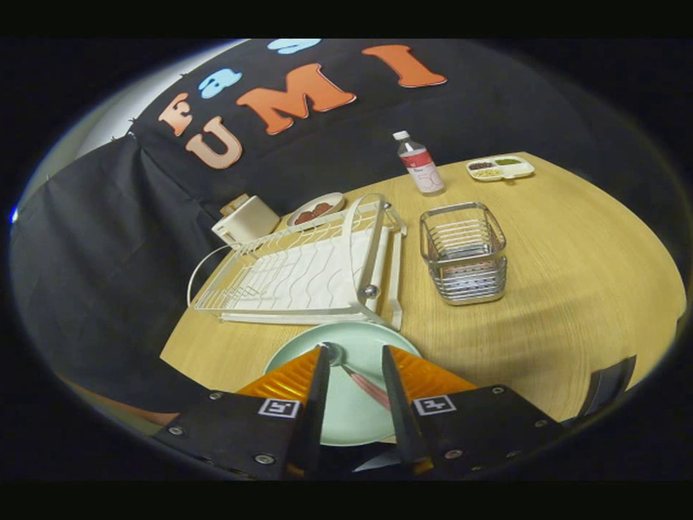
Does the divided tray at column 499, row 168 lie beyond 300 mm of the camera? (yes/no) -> yes
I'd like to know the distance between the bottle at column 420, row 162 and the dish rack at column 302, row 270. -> around 342 mm
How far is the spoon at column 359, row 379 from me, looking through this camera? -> around 221 mm
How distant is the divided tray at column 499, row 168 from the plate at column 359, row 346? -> around 493 mm
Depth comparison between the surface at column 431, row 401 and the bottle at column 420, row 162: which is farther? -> the bottle at column 420, row 162
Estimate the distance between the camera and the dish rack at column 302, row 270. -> around 470 mm
